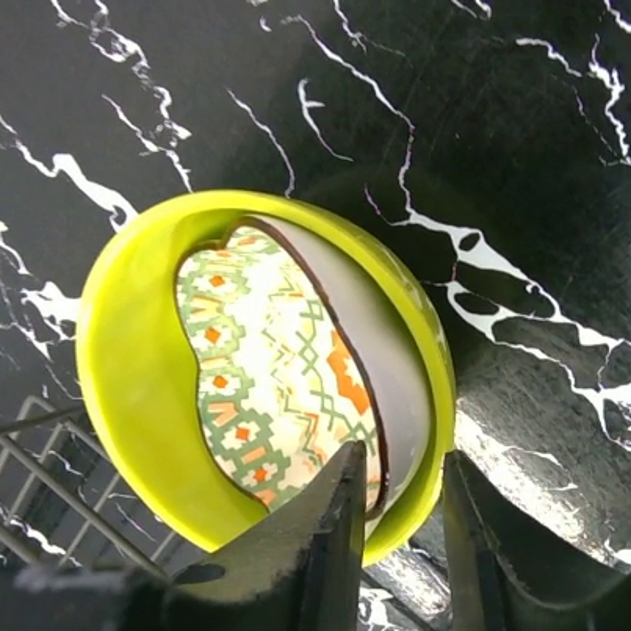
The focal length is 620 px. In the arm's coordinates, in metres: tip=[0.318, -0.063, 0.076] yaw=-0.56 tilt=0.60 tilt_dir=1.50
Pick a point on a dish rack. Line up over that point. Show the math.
Dish rack: pixel (72, 512)
Where the gripper would land: (402, 459)
Offset right in the image ≈ -0.187 m
Offset up in the image ≈ -0.086 m
Image right, in the arm's axes = (cos(yaw), sin(yaw)) = (cos(-0.56), sin(-0.56)) = (0.847, -0.531)
Image up, in the arm's axes = (-sin(yaw), cos(yaw)) = (0.531, 0.847)
Move = offset right × image right + offset up × image up = -0.187 × (0.847, -0.531) + (-0.086) × (0.531, 0.847) = (-0.204, 0.026) m
Goal = tip + move = (0.318, -0.063) + (-0.204, 0.026) = (0.114, -0.037) m
Distance to move = √((-0.204)² + 0.026²) = 0.206 m
Lined up before the move (within 0.02 m)? 0.206 ≥ 0.02, so no
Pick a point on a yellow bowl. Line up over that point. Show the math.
Yellow bowl: pixel (135, 353)
Where the gripper would land: (402, 459)
Offset right in the image ≈ -0.089 m
Offset up in the image ≈ 0.016 m
Image right, in the arm's axes = (cos(yaw), sin(yaw)) = (cos(-0.56), sin(-0.56)) = (0.847, -0.531)
Image up, in the arm's axes = (-sin(yaw), cos(yaw)) = (0.531, 0.847)
Move = offset right × image right + offset up × image up = -0.089 × (0.847, -0.531) + 0.016 × (0.531, 0.847) = (-0.067, 0.061) m
Goal = tip + move = (0.318, -0.063) + (-0.067, 0.061) = (0.251, -0.002) m
Distance to move = √((-0.067)² + 0.061²) = 0.091 m
Lined up before the move (within 0.02 m)? 0.091 ≥ 0.02, so no
